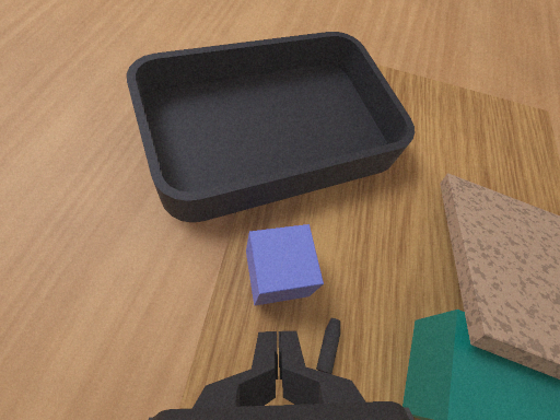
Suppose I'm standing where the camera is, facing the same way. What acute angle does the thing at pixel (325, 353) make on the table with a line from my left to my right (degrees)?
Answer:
72 deg
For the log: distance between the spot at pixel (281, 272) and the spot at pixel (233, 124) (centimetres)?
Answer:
12.6 cm
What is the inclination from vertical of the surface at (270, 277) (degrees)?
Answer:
90 deg
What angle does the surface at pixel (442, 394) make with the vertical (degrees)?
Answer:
0 deg
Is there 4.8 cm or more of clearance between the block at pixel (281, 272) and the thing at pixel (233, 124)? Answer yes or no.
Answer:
no
